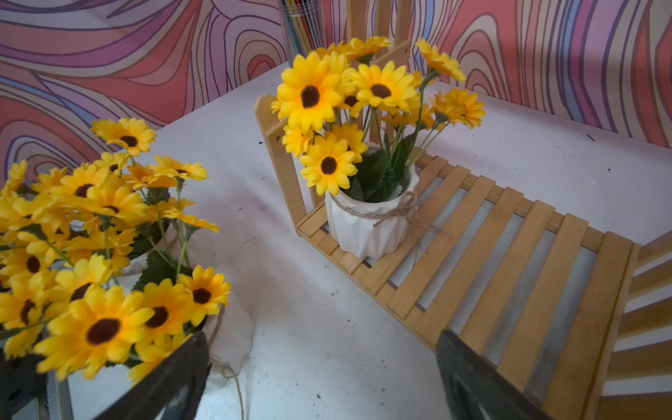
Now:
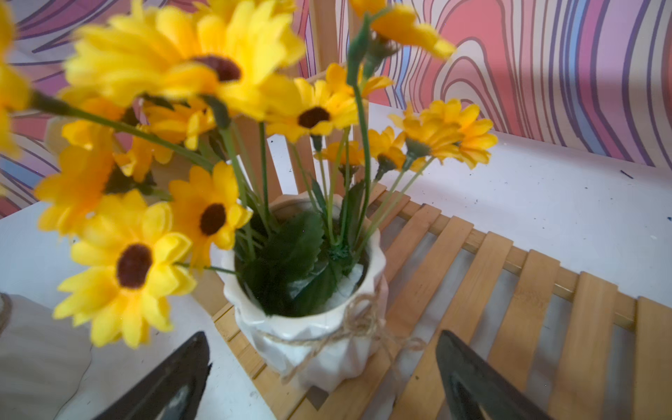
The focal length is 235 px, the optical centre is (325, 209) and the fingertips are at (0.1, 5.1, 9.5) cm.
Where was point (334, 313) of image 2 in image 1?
[394, 200]
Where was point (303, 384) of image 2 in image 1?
[363, 252]
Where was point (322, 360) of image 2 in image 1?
[382, 229]
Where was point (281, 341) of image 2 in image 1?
[365, 216]
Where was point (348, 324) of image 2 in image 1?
[400, 206]
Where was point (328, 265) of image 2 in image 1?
[385, 182]
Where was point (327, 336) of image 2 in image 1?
[389, 213]
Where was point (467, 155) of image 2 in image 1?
[468, 121]
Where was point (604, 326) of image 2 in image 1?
[540, 229]
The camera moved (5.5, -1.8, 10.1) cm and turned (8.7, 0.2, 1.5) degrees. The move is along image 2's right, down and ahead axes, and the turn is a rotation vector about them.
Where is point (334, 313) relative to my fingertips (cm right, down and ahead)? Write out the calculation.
In image 1: (394, 200)
Lens distortion: small, but non-square pixels can throw off triangulation
Estimated depth ≈ 9.5 cm
Right of the camera ≈ 0.4 cm
Down from the camera ≈ 3.9 cm
From the fingertips = (right, down, depth) - fingertips = (0.4, 3.9, 9.5) - (0.1, 5.1, 9.5) = (0.3, -1.2, 0.0) cm
If I closed now, would that point be between the fingertips? maybe
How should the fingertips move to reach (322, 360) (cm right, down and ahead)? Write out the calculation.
In image 1: (382, 229)
Lens distortion: small, but non-square pixels can throw off triangulation
Estimated depth ≈ 11.3 cm
Right of the camera ≈ -0.1 cm
Down from the camera ≈ 6.8 cm
From the fingertips = (right, down, depth) - fingertips = (-0.1, 6.8, 11.3) - (0.1, 5.1, 9.5) = (-0.2, 1.7, 1.8) cm
If I closed now, would that point be between the fingertips? no
